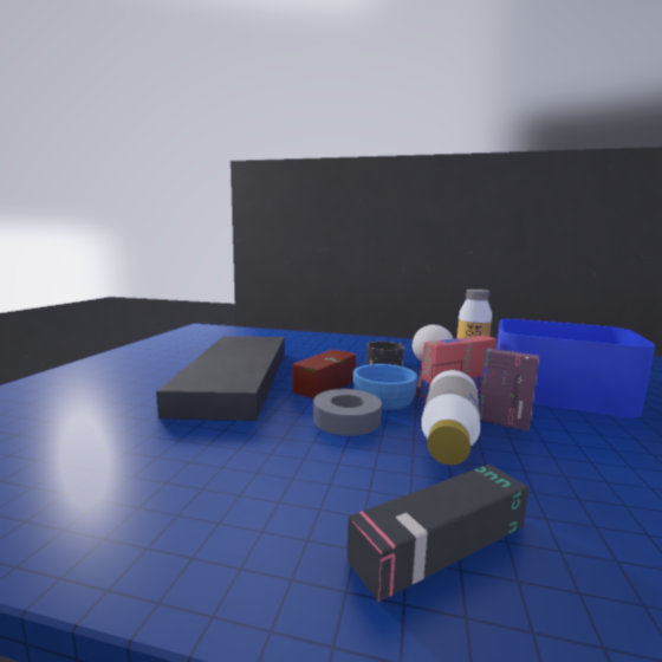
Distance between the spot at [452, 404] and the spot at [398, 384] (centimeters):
9.0
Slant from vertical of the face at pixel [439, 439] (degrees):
0
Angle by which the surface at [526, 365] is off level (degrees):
90
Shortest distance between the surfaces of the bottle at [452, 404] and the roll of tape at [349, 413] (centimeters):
4.0
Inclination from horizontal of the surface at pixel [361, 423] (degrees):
90
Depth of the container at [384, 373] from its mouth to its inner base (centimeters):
2.2
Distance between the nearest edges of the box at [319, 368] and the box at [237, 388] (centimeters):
2.7
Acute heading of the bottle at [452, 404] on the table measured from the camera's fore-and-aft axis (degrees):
18
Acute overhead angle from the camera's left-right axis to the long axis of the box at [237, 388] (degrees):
90
